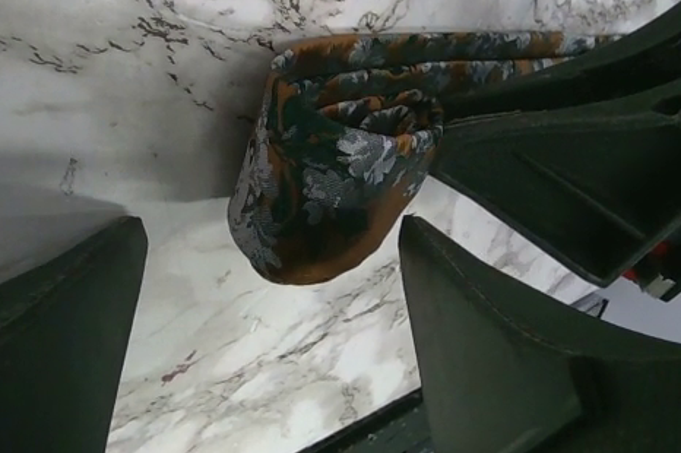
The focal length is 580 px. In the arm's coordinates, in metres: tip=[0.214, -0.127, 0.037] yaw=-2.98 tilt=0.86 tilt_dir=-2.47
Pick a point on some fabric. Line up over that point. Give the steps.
Fabric: pixel (361, 152)
Spot straight below the gripper: (271, 228)
Error right in the picture ~ 0.007 m
Error up in the picture ~ 0.027 m
Picture right, in the arm's axes = (cos(yaw), sin(yaw)) = (cos(-2.98), sin(-2.98)) = (-0.987, -0.161)
Picture up, in the arm's axes = (-sin(yaw), cos(yaw)) = (0.161, -0.987)
Move = error right * picture right + error up * picture up = 0.007 * (-0.987, -0.161) + 0.027 * (0.161, -0.987) = (-0.003, -0.028) m
Target = tip + move = (0.214, -0.127) + (-0.003, -0.028) = (0.211, -0.155) m
Distance to move = sqrt((-0.003)**2 + (-0.028)**2) = 0.028 m
Lined up before the move (within 0.02 m)? 0.028 >= 0.02, so no
